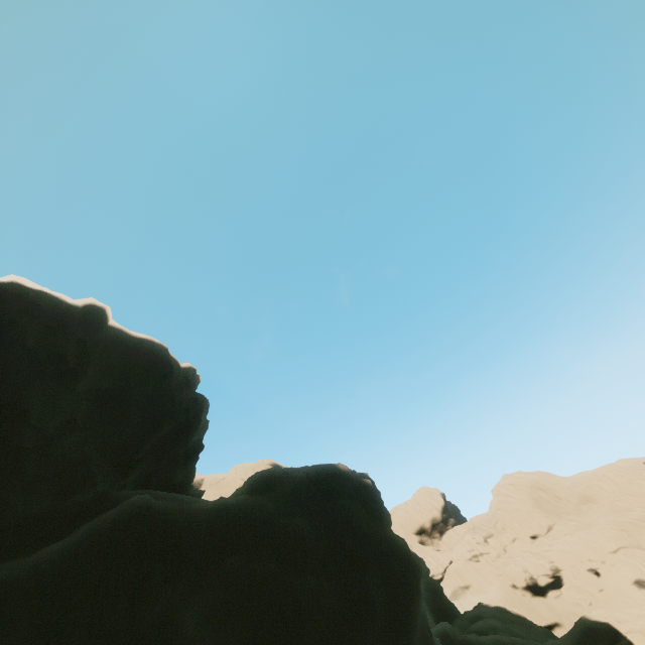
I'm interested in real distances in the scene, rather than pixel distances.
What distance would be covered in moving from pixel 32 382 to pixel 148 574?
15.3 meters

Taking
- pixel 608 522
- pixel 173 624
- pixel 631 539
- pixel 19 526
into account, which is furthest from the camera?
pixel 608 522

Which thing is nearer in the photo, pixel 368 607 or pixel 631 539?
pixel 368 607

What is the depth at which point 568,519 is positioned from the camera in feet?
177

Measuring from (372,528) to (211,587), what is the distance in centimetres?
874

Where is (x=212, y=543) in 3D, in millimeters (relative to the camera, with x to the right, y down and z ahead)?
(-6133, 12293, 17922)

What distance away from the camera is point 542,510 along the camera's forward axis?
190ft

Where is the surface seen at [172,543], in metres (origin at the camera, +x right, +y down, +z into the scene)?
(-8.19, 12.10, 17.64)

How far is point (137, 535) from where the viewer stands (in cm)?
1770

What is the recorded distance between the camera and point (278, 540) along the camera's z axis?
17109 millimetres

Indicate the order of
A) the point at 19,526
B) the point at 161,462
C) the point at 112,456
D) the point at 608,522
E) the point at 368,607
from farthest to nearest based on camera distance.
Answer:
the point at 608,522
the point at 161,462
the point at 112,456
the point at 19,526
the point at 368,607

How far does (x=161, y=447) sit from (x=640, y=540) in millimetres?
61664

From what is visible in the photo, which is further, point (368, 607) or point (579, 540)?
point (579, 540)

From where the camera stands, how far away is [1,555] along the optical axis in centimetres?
1725

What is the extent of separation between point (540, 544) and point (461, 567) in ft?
45.3

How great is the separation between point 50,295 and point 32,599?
22025 millimetres

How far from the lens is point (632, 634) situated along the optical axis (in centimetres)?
1825

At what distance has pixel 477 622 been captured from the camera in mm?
28750

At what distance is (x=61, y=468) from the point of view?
20.7m

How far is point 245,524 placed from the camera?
19047 millimetres

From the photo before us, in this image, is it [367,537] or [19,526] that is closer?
[367,537]

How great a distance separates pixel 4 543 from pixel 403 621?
21.7 meters

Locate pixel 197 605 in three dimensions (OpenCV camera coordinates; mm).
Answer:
(-5793, 13053, 14891)
